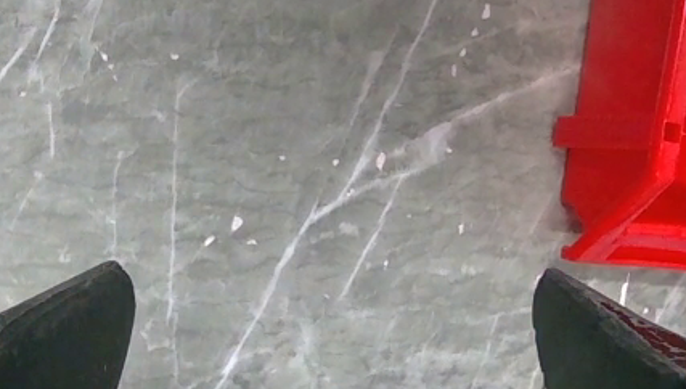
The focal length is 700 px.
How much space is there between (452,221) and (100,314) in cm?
20.6

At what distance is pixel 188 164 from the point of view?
0.932 feet

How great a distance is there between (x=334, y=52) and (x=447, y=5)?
56 mm

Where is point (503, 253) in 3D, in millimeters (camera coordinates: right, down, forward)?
(75, 27, 320)

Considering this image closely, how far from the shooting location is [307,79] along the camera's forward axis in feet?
0.961

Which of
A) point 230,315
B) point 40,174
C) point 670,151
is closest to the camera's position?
point 670,151

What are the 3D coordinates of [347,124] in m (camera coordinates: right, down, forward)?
(0.002, -0.030, 0.298)

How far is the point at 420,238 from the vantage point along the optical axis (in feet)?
1.018

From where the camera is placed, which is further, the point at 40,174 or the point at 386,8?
the point at 386,8

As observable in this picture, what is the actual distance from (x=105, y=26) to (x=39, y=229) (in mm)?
83

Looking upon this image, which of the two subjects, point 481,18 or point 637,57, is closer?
point 637,57

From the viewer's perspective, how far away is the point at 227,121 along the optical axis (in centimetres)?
28.6

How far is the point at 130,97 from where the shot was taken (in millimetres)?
277

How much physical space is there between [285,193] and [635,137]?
141 millimetres

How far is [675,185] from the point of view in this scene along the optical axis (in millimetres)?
338

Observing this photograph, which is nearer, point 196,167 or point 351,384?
point 196,167

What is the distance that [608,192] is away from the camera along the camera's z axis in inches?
11.08

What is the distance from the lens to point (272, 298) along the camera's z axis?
11.67 inches

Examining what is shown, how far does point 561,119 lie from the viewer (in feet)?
1.030

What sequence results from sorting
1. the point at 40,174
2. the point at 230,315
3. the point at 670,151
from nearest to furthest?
1. the point at 670,151
2. the point at 40,174
3. the point at 230,315

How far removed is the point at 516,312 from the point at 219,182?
0.150m

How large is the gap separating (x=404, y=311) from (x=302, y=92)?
0.349 ft

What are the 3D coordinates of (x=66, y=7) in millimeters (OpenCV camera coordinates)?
(-107, -72, 269)
